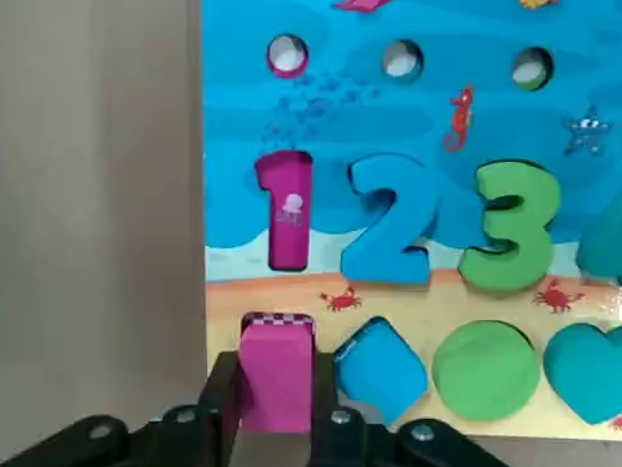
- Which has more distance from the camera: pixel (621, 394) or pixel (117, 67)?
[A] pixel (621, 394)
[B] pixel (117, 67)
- [A]
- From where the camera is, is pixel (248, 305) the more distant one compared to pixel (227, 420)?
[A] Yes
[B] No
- [A]
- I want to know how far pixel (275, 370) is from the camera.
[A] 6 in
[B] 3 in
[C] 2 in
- [A]
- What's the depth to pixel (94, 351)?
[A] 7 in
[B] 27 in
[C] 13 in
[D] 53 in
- [A]
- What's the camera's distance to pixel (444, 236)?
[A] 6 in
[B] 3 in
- [A]
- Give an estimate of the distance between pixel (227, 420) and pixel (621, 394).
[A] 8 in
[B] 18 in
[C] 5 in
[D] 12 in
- [C]
